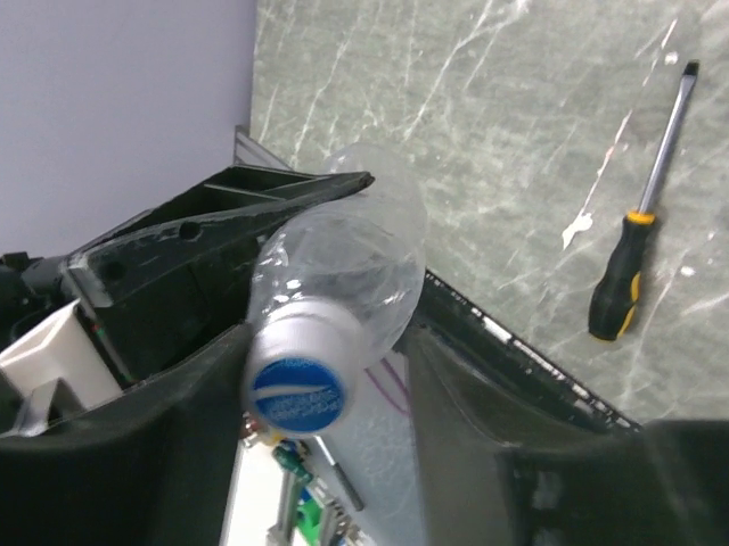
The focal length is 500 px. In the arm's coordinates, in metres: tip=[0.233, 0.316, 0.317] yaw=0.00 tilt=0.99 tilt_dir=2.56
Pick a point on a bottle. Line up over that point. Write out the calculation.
Bottle: pixel (338, 272)
Spot straight below the gripper: (706, 189)
Gap right in the image ≈ -0.004 m
Gap up in the image ≈ 0.017 m, ignoring height (the point only appears below the landing spot because of the viewpoint)
Image right, in the arm's axes = (cos(yaw), sin(yaw)) = (cos(0.00), sin(0.00)) = (1.000, 0.000)
Image up, in the arm's axes = (-sin(yaw), cos(yaw)) = (0.000, 1.000)
Move = gap right × image right + gap up × image up = -0.004 × (1.000, 0.000) + 0.017 × (0.000, 1.000) = (-0.004, 0.017) m
New position = tip + move = (0.233, 0.316) + (-0.004, 0.017) = (0.229, 0.333) m
Distance to move = √((-0.004)² + 0.017²) = 0.017 m
Already lined up (within 0.02 m)? 0.017 < 0.02, so yes
